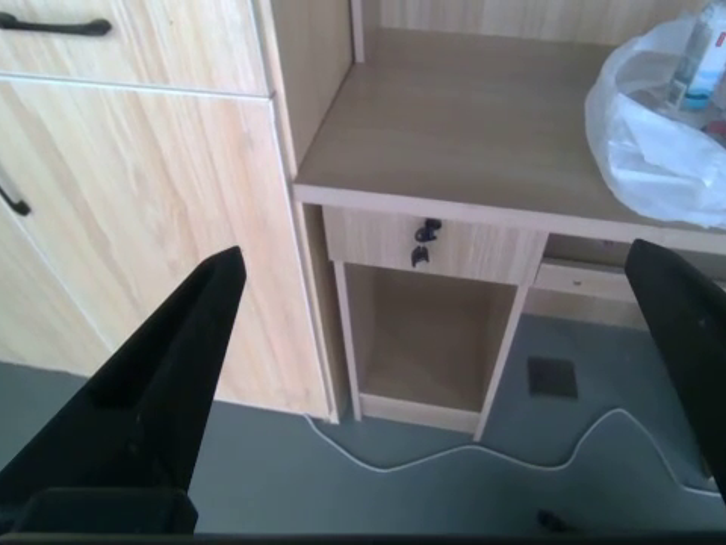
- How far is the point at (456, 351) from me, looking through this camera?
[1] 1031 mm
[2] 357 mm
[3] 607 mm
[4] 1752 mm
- 1
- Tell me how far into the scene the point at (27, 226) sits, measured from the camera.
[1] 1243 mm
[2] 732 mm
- 2
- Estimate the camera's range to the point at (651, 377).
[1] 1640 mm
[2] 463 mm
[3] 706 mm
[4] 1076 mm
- 4
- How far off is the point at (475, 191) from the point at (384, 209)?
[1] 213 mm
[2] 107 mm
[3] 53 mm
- 2
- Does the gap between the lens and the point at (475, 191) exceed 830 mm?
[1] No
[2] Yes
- 1
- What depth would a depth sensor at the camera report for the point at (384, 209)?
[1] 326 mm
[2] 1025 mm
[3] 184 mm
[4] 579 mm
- 4
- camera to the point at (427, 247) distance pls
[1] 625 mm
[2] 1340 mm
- 1
